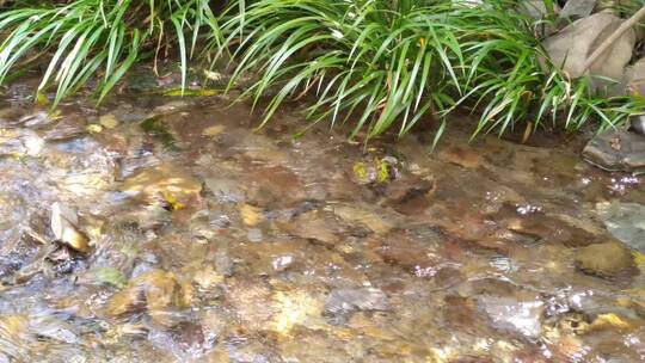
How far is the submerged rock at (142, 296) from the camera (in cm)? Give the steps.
Opposite edges: (109, 298), (188, 305)
True size ~ 25.0 cm
Apparent size = sqrt((188 - 109)**2 + (305 - 298)**2) = 79 px
Focal length ~ 650 px
Depth = focal length * true size / apparent size = 650 * 25.0 / 79 = 205.7 cm
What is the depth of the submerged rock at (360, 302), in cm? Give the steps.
Opposite edges: (324, 306), (388, 303)
True size ~ 20.6 cm
Apparent size = sqrt((388 - 324)**2 + (306 - 303)**2) = 64 px
Depth = focal length * true size / apparent size = 650 * 20.6 / 64 = 209.2 cm
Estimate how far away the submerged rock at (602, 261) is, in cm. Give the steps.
Opposite edges: (575, 265), (633, 255)
True size ~ 20.5 cm
Apparent size = sqrt((633 - 575)**2 + (265 - 255)**2) = 59 px
Depth = focal length * true size / apparent size = 650 * 20.5 / 59 = 225.8 cm
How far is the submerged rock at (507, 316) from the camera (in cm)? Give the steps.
Opposite edges: (477, 300), (545, 308)
True size ~ 21.4 cm
Apparent size = sqrt((545 - 477)**2 + (308 - 300)**2) = 68 px
Depth = focal length * true size / apparent size = 650 * 21.4 / 68 = 204.6 cm
